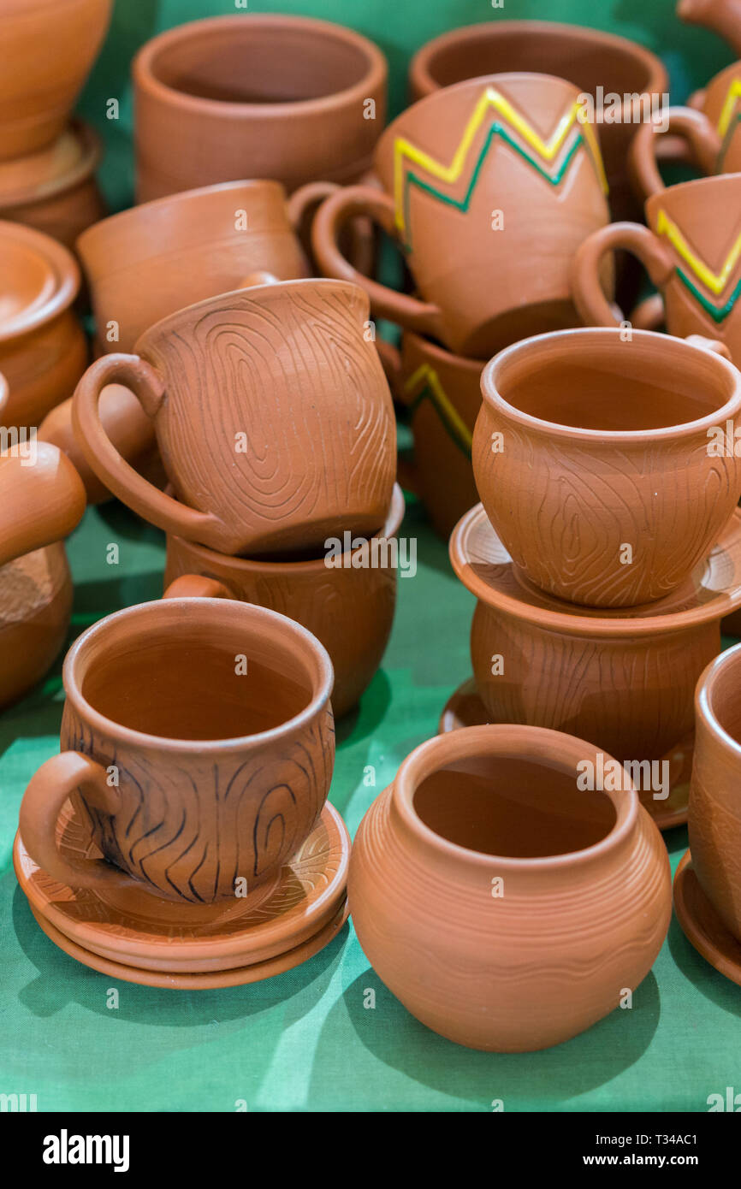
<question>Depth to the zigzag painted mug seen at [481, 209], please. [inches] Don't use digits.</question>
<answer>forty-three inches</answer>
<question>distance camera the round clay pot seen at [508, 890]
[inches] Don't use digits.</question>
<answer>thirty-two inches</answer>
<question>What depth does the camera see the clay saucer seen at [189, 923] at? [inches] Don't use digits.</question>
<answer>thirty-four inches</answer>
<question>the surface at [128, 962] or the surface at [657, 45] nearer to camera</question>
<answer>the surface at [128, 962]</answer>
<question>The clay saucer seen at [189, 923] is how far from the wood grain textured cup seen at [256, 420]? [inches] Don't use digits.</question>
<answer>nine inches</answer>
